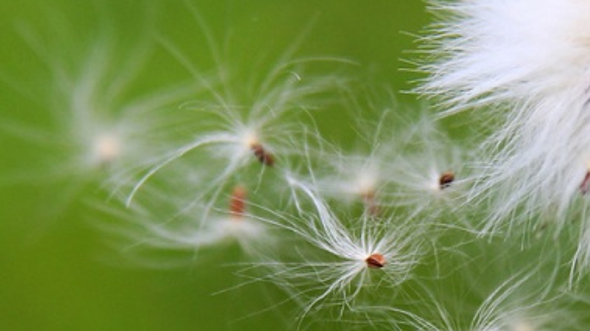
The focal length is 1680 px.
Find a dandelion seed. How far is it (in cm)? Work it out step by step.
Pixel: (338, 250)
Edge pixels: (256, 264), (419, 258)
Span in the image = √((419 - 256)² + (264 - 258)²) = 163 px
Physical span ≈ 1.2 cm
Depth = focal length · physical span / span in the image = 1680 · 1.2 / 163 = 12.4 cm
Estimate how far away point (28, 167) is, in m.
0.159
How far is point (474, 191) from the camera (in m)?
0.122
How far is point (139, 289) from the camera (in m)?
0.156
